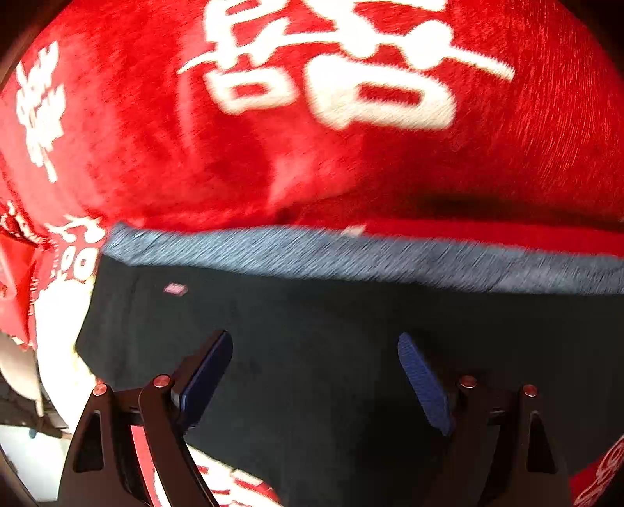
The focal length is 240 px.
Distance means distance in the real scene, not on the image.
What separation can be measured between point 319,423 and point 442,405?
71 mm

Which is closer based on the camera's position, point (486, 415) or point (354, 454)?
point (486, 415)

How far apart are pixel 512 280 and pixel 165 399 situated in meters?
0.178

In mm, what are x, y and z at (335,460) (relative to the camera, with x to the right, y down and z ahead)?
(12, 101, 98)

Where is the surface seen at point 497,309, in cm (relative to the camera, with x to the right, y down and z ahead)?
(10.5, 2.2, 10.6)

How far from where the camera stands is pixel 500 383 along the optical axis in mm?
89

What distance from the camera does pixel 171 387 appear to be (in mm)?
69

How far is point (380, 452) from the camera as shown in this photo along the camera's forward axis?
94mm

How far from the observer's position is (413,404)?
102 millimetres

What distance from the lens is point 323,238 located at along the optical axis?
0.144 meters

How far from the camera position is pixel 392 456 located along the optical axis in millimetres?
92

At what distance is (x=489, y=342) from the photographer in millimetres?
101

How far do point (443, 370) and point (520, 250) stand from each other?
94 millimetres

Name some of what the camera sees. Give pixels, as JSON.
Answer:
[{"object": "blue-grey speckled waistband", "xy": [351, 253]}, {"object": "pants", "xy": [312, 319]}, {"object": "plush red blanket", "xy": [195, 156]}]

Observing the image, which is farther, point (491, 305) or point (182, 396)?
point (491, 305)

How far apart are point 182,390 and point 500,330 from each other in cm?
15.2

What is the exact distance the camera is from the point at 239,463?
0.350ft

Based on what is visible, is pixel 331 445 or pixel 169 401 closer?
pixel 169 401
